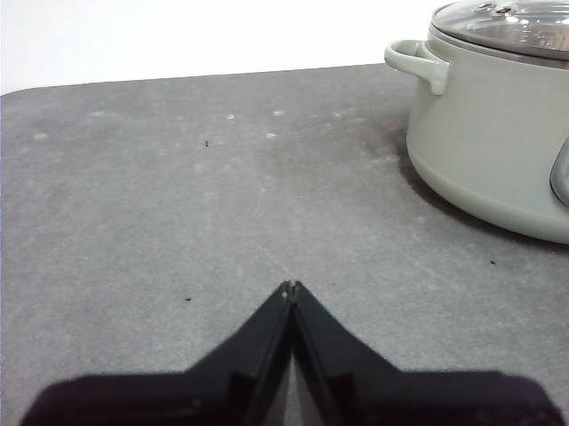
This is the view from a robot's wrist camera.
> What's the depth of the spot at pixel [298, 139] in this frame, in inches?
19.0 in
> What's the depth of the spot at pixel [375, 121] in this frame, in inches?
20.4 in
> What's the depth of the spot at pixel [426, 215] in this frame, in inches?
13.8 in
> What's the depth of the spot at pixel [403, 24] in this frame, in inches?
28.2 in
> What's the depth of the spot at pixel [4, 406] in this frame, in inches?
8.6 in
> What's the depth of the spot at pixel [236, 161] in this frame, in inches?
17.3 in
